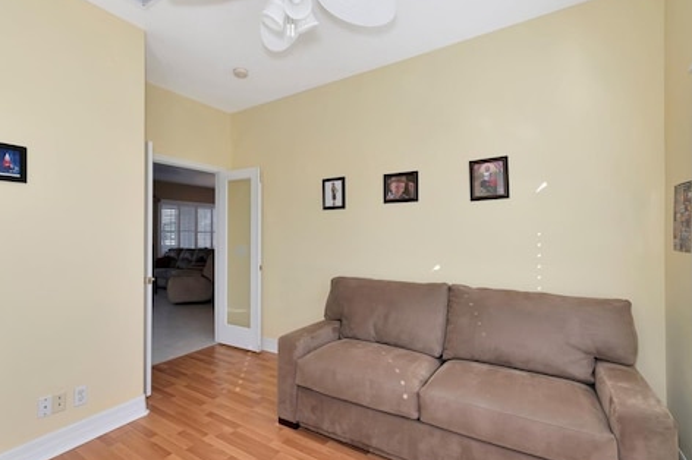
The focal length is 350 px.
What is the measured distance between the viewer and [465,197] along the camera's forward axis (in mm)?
2720

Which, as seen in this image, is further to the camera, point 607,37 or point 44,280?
point 607,37

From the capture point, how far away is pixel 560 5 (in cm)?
238

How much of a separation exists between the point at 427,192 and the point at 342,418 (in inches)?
69.5

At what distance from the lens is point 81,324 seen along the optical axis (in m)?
2.06

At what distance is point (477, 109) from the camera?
2.68 metres

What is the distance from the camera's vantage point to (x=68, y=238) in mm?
1990

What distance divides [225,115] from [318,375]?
315cm

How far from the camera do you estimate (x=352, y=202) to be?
10.6 ft

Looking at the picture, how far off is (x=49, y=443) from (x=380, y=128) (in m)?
3.18

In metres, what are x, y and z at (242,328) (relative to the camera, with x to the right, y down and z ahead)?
(-1.20, 1.13, 3.87)

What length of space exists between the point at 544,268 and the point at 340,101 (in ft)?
7.17

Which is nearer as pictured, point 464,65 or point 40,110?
point 40,110

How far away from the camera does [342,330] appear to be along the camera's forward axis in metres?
2.75

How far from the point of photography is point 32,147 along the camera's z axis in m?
1.83

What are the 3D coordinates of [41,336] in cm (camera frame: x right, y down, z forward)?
(-179, 62, 187)

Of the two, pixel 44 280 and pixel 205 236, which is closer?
pixel 44 280

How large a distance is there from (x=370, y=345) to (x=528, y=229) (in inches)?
53.7

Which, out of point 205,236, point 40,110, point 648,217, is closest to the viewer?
point 40,110

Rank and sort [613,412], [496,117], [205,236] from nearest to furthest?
[613,412] → [496,117] → [205,236]

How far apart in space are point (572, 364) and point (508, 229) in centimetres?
92

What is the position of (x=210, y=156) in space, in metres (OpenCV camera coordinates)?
(-1.54, -0.83, 3.76)

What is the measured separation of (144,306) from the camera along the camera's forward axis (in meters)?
2.53
